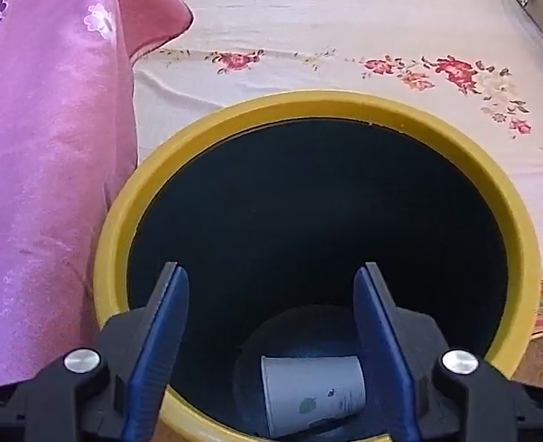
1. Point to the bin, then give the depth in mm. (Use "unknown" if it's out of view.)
(525, 227), 214 mm
